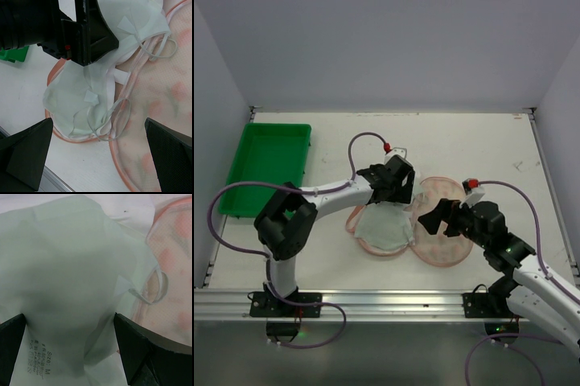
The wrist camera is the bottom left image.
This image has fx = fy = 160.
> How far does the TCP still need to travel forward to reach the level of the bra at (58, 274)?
1.6 centimetres
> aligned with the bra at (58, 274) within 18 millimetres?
no
